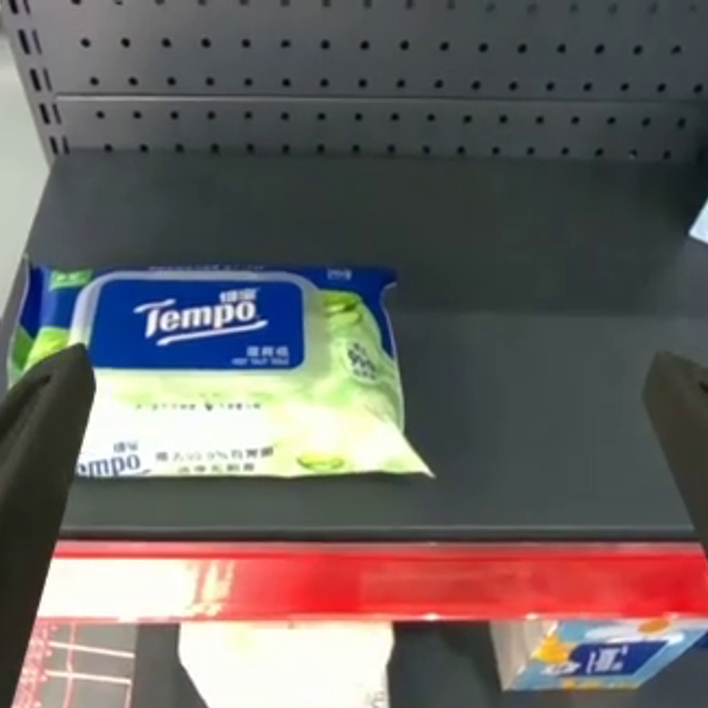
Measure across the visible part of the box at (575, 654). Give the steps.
True size ≈ 14.9 cm
Endpoints: (497, 654), (680, 654)
Apparent size = 680 - 497 = 183 px
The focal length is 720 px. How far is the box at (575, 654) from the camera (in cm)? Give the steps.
Depth = focal length × true size / apparent size = 720 × 14.9 / 183 = 58.6 cm
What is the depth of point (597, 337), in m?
0.40
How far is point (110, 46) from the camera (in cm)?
44.0
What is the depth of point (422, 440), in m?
0.36
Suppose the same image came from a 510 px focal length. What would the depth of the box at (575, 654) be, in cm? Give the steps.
Depth = focal length × true size / apparent size = 510 × 14.9 / 183 = 41.5 cm
